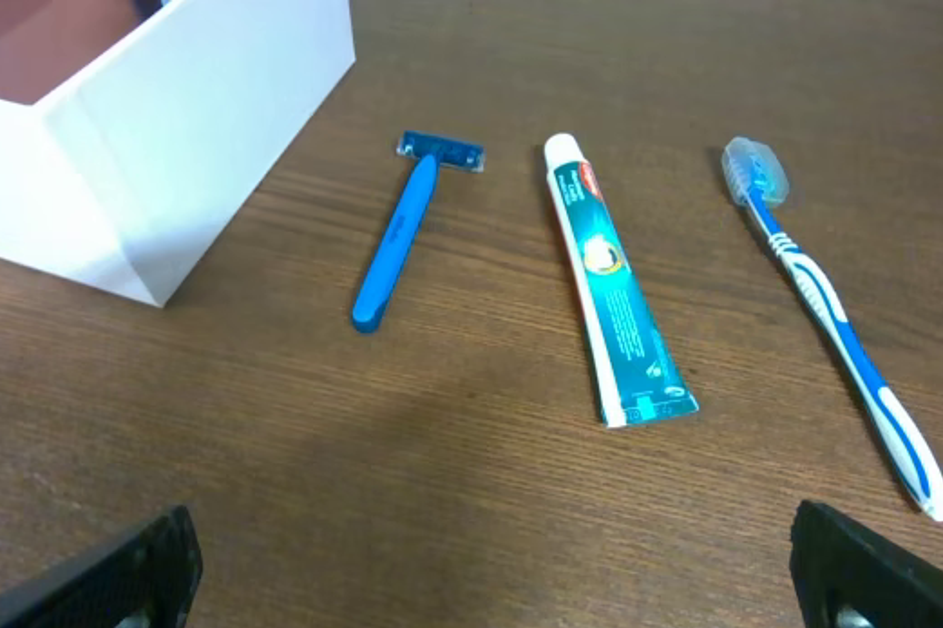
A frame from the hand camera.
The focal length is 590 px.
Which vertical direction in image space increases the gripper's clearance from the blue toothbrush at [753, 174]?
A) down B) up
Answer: A
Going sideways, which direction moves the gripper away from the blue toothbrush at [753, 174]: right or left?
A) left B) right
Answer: A
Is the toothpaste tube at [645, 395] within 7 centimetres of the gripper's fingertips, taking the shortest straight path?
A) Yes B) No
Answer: B
